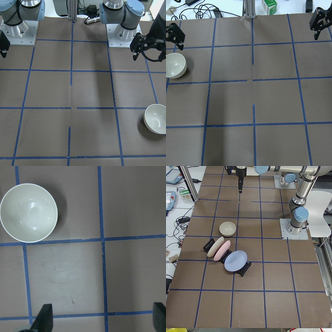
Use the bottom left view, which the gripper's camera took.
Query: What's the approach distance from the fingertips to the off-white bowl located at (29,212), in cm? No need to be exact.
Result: About 34 cm.
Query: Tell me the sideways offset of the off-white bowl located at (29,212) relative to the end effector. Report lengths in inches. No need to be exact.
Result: Left by 8 in.
